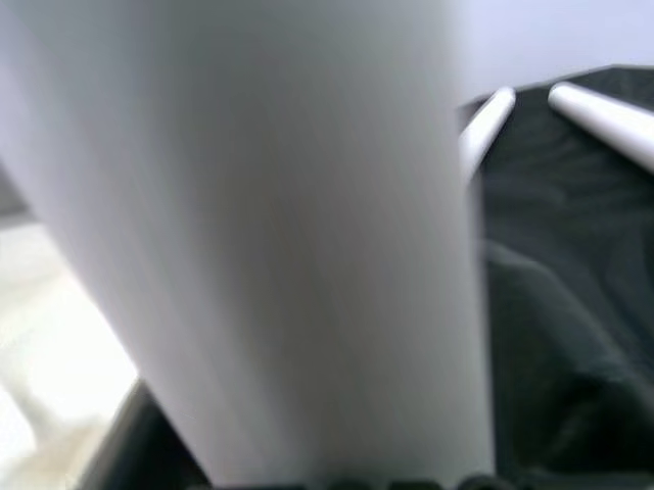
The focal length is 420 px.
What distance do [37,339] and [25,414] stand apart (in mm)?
83

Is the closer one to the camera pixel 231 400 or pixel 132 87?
pixel 132 87

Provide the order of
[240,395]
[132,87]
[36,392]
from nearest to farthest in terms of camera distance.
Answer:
[132,87]
[240,395]
[36,392]

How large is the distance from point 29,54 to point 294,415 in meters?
0.06

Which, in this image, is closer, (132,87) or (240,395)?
(132,87)

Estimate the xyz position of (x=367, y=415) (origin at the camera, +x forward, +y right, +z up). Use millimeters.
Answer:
(63, 7, -27)

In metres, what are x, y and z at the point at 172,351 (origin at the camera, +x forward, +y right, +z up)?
(0.061, -0.023, -0.017)

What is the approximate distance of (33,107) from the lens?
4.5 cm

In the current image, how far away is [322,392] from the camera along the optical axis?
0.06 m

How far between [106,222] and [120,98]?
0.01 meters

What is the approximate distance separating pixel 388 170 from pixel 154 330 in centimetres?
4.0

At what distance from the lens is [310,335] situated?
2.23 inches

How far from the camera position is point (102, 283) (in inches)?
2.24

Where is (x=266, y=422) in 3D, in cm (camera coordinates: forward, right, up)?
(6.6, -0.9, -3.0)

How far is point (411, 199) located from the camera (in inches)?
2.03

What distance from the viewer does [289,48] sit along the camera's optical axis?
43 mm

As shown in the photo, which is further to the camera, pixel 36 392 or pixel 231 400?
pixel 36 392

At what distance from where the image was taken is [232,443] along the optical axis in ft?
0.23

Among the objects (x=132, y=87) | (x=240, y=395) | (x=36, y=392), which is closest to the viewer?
(x=132, y=87)

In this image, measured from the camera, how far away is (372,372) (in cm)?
6.0

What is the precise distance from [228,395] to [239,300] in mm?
19

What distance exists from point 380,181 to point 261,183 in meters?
0.01

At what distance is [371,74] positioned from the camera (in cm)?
4.5
